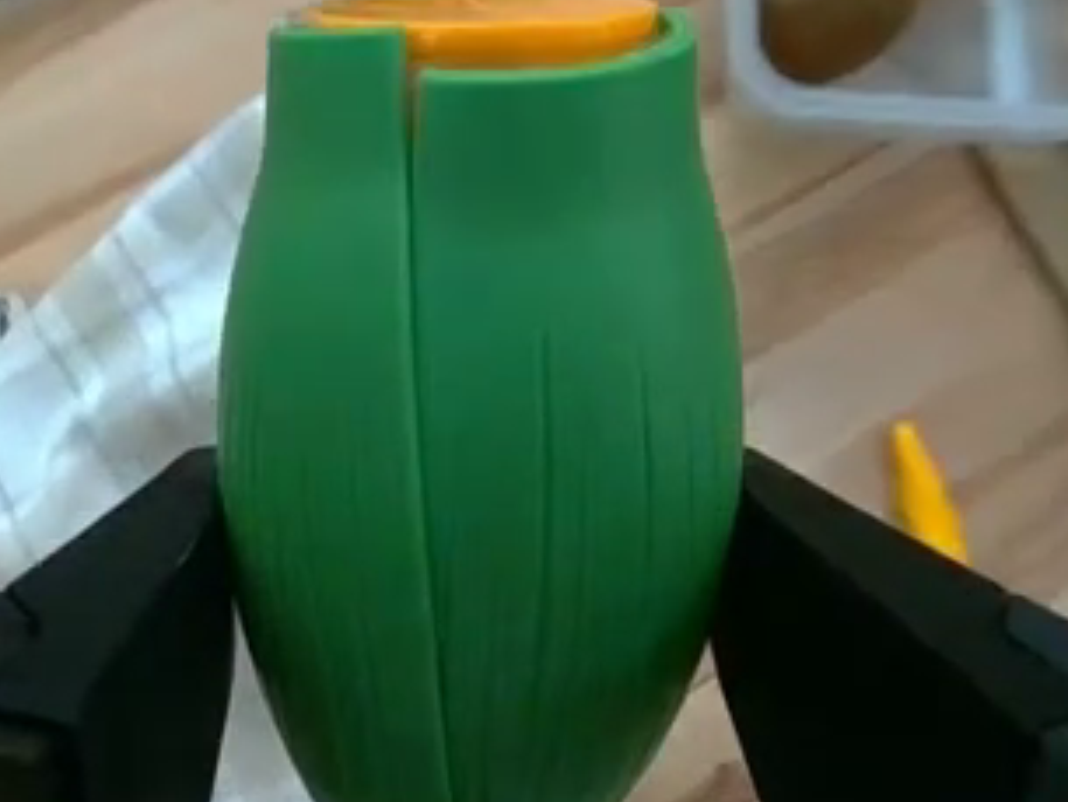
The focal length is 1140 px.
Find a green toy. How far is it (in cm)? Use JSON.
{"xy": [484, 369], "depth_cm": 8.1}
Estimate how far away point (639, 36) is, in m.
0.085
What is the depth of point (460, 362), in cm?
8.1
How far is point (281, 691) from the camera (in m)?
0.096
